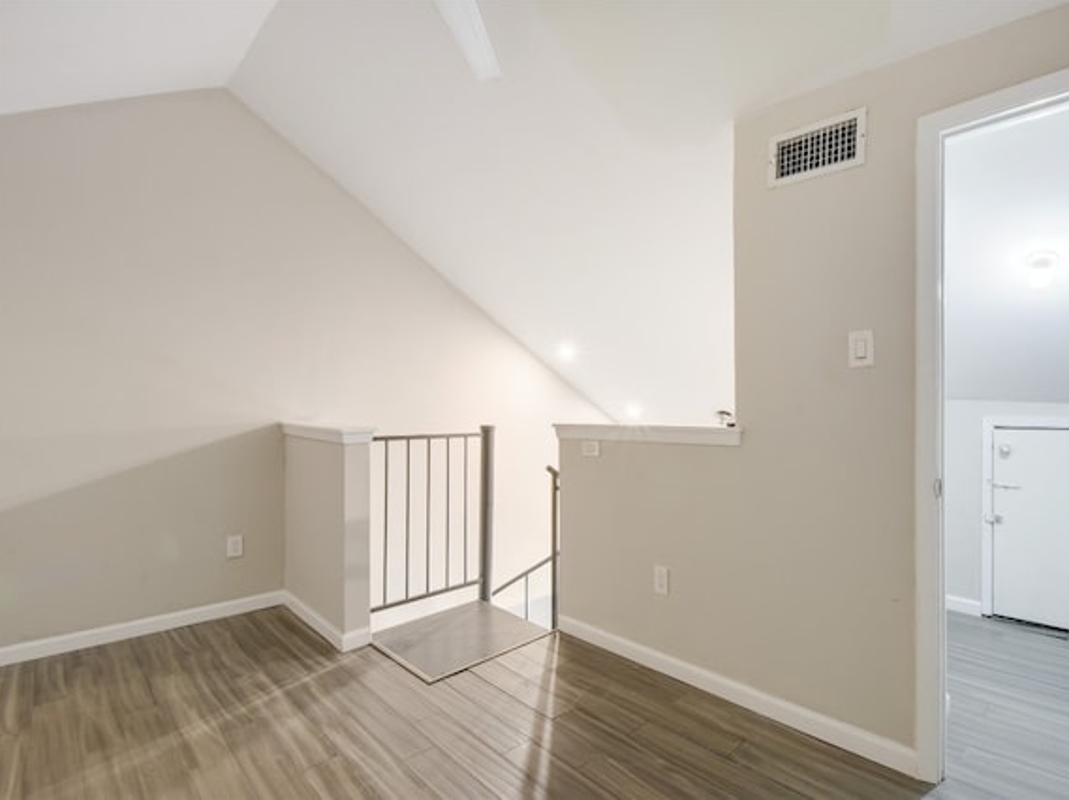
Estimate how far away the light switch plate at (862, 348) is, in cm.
188.2
